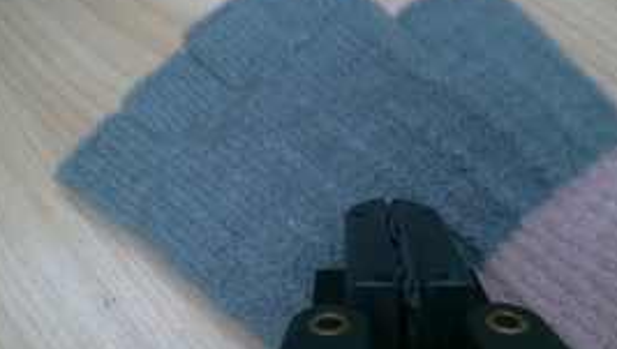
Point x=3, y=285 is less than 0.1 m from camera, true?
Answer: No
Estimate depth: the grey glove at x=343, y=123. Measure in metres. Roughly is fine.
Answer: 0.11 m
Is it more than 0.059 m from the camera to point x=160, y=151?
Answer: Yes
